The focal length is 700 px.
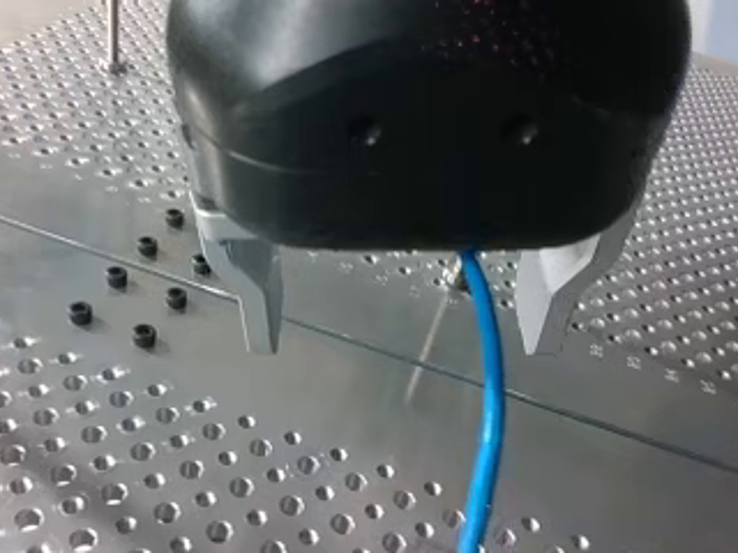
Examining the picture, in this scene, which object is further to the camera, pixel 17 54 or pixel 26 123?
pixel 17 54

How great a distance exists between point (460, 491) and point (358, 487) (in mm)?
41

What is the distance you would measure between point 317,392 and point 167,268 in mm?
106

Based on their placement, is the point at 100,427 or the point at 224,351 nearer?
the point at 100,427

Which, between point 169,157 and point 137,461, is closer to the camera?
point 137,461

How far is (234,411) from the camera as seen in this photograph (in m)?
0.289

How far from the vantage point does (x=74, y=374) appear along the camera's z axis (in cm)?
28.6

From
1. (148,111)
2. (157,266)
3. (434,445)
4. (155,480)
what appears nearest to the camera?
(155,480)

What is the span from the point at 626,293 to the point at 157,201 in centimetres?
28.1

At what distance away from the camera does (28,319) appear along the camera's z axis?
11.95 inches

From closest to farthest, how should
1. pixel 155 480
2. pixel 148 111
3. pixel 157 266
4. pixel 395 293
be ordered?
pixel 155 480, pixel 157 266, pixel 395 293, pixel 148 111

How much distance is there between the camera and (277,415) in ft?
0.959

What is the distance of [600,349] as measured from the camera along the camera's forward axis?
0.378 metres

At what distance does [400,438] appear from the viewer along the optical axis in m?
0.297

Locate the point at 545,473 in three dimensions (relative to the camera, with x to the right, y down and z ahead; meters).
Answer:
(0.075, 0.084, 0.301)

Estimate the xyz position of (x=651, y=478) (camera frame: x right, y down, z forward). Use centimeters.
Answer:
(12.4, 8.9, 31.2)

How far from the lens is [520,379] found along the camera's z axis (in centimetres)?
34.5

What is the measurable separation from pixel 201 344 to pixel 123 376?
38 millimetres

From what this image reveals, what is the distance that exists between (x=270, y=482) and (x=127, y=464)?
0.176 feet

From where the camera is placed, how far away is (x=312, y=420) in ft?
0.965

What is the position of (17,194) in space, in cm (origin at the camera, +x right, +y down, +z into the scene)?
(-18.8, -4.4, 37.2)

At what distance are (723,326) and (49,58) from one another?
48.3 centimetres

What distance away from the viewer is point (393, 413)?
1.010ft
